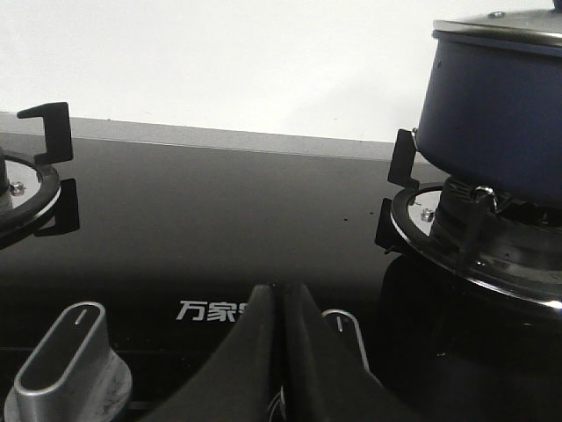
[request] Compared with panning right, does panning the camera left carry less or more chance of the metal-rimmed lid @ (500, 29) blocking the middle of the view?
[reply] less
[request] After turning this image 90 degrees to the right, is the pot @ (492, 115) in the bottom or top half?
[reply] bottom
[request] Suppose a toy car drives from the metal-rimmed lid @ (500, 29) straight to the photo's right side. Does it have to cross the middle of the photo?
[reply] no
